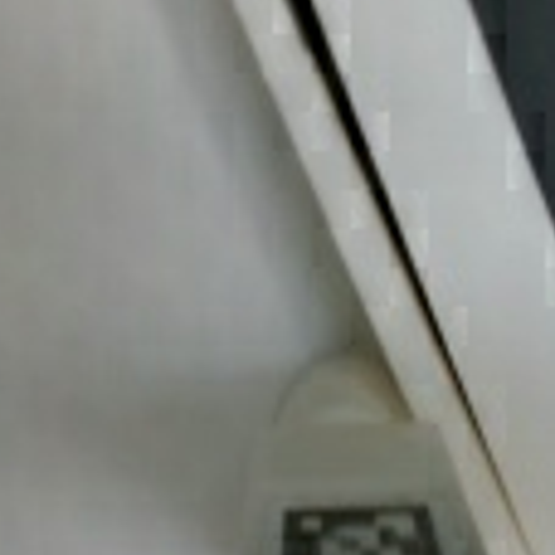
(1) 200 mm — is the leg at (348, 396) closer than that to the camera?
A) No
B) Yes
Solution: B)
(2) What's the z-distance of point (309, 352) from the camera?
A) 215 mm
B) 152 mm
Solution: B)
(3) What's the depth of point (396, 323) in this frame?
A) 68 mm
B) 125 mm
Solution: B)
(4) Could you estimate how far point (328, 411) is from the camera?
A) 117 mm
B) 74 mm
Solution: A)
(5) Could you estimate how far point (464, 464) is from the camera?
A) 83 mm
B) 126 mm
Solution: B)
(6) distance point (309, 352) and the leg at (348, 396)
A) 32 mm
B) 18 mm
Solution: A)
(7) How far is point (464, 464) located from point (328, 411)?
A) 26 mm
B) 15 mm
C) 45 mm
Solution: A)
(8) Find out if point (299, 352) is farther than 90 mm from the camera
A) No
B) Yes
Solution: B)
